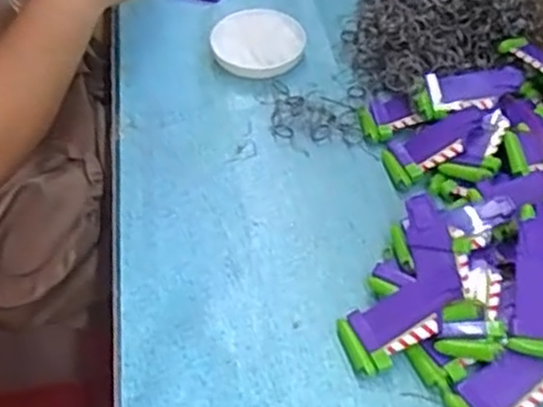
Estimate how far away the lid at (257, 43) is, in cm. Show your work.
Endpoints: (209, 42), (306, 42)
Physical span ≈ 9.4 cm
Span in pixels = 306 − 209 = 97 px
Focal length ≈ 680 px
Distance from the camera = focal length × physical span ÷ span in pixels = 680 × 9.4 ÷ 97 = 65.9 cm
